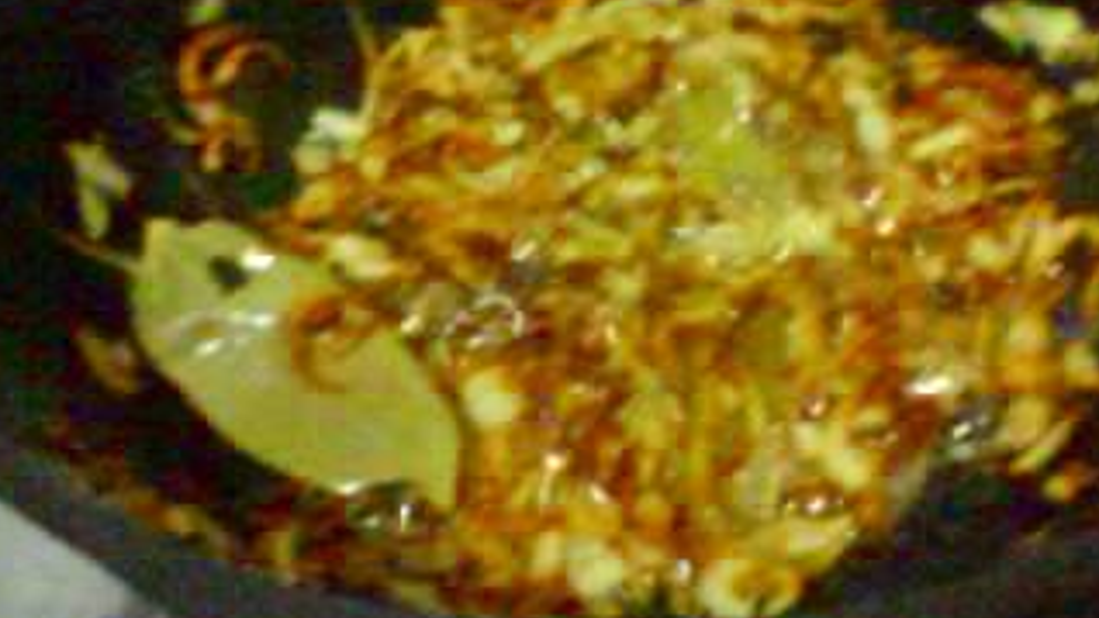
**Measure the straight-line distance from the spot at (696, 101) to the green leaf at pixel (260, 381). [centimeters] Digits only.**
12.1

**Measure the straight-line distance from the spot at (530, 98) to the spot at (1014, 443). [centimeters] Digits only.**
13.8

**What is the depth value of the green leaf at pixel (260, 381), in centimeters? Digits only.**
51.9

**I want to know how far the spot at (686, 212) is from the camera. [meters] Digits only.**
0.563

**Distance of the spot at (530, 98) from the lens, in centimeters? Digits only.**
58.1

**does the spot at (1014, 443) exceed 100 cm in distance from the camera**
no

